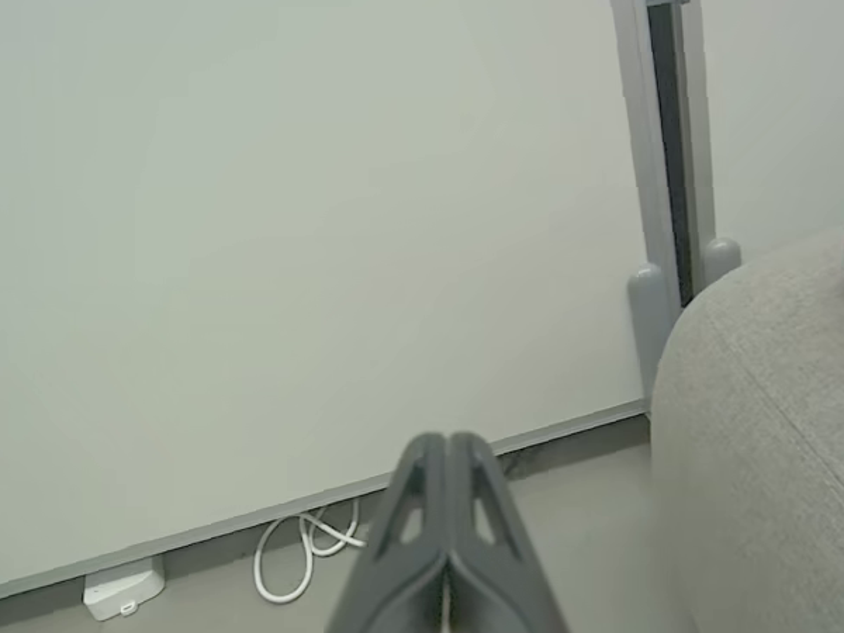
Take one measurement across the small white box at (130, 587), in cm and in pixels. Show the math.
Actual size ≈ 9.9 cm
Endpoints: (83, 602), (163, 578)
Apparent size = √((163 - 83)² + (602 - 578)²) = 84 px
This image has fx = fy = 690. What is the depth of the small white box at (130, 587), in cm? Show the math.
Distance = focal length · actual size / apparent size = 690 · 9.9 / 84 = 81.3 cm
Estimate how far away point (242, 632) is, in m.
0.781
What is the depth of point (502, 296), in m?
0.711
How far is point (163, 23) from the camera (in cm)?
55.5
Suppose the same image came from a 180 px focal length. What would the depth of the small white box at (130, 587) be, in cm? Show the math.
Distance = focal length · actual size / apparent size = 180 · 9.9 / 84 = 21.2 cm
